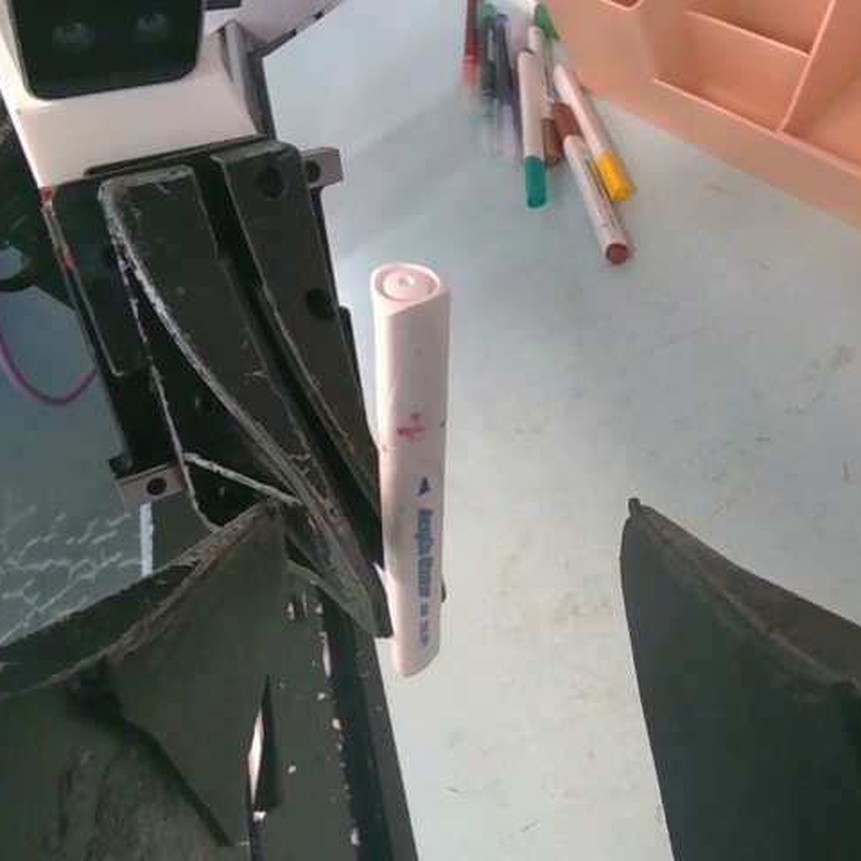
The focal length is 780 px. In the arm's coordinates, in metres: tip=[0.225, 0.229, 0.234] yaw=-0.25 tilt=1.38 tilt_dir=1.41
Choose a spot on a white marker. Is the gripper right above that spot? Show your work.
White marker: pixel (408, 295)
Where the gripper would land: (452, 518)
Offset right in the picture ~ 0.016 m (measured parallel to the ground, though from here the point appears left of the landing spot)
Offset up in the picture ~ 0.017 m
Picture right, in the arm's axes = (cos(yaw), sin(yaw)) = (cos(-0.25), sin(-0.25)) = (0.969, -0.247)
Picture up, in the arm's axes = (-sin(yaw), cos(yaw)) = (0.247, 0.969)
Move = offset right * picture right + offset up * picture up = 0.016 * (0.969, -0.247) + 0.017 * (0.247, 0.969) = (0.020, 0.013) m
Goal = tip + move = (0.225, 0.229) + (0.020, 0.013) = (0.245, 0.242) m
Length of the move = sqrt(0.020**2 + 0.013**2) = 0.024 m
Lined up (within 0.02 m)? 0.024 >= 0.02, so no
